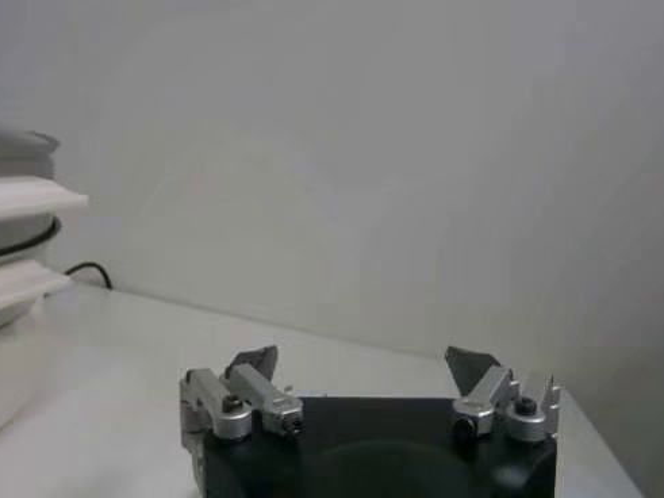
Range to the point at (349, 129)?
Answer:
54.5 cm.
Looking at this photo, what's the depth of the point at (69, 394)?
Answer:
41.0 cm.
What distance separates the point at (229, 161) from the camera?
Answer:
58.7 cm.
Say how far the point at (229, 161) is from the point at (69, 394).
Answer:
32.3 cm.
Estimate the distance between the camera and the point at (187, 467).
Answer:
34.5 cm.
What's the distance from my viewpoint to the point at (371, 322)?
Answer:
59.1 cm.
